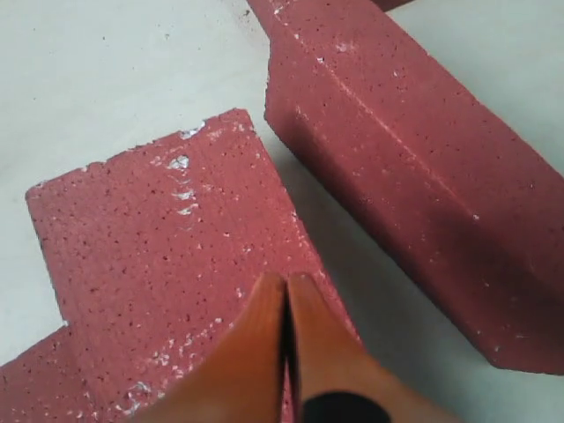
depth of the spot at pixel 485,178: 8 inches
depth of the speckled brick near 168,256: 8 inches
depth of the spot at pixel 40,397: 9 inches
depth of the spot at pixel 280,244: 8 inches
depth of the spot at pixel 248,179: 9 inches
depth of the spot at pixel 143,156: 9 inches
